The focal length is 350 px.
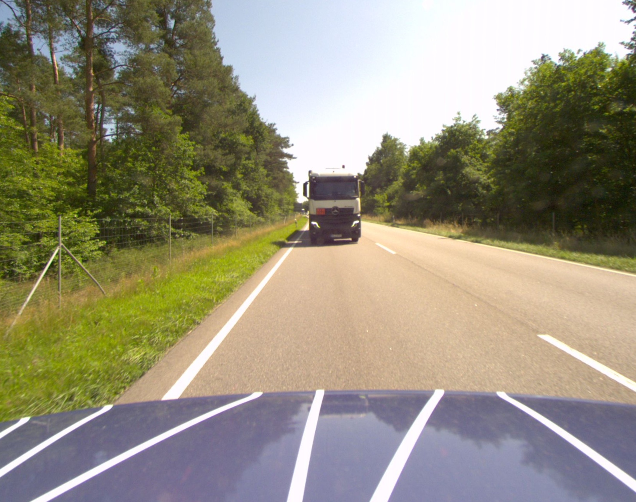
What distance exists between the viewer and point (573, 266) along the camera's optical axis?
972 cm

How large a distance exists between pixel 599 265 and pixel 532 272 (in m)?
1.86

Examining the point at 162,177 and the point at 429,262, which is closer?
the point at 429,262

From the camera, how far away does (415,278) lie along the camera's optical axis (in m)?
8.41

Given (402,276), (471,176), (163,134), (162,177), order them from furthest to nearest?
1. (471,176)
2. (162,177)
3. (163,134)
4. (402,276)

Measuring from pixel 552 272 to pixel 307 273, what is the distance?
20.0 feet

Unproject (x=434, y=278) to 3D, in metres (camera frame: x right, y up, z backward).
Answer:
(2.72, -0.63, -8.37)

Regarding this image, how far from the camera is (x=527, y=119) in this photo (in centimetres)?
1934

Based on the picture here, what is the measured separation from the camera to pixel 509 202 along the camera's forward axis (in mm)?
21243

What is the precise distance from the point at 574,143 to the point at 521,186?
3.80 m

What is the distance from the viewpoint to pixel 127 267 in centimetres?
1329

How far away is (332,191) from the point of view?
19588 mm

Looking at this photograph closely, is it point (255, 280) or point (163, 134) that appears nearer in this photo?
point (255, 280)

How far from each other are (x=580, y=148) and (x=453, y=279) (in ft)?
54.2

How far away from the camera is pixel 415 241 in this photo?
1761cm

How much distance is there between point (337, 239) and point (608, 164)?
49.3 ft

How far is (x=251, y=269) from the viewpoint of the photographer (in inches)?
399

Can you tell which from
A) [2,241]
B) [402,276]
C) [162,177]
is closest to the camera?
[402,276]

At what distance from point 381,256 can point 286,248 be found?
538 centimetres

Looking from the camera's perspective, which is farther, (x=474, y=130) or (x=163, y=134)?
(x=474, y=130)

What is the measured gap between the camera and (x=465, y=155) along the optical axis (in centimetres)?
3213

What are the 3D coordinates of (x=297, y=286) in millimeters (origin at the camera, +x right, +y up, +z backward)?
(-465, -785, -8062)

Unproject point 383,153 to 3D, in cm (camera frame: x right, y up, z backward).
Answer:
(1477, 2192, -7752)
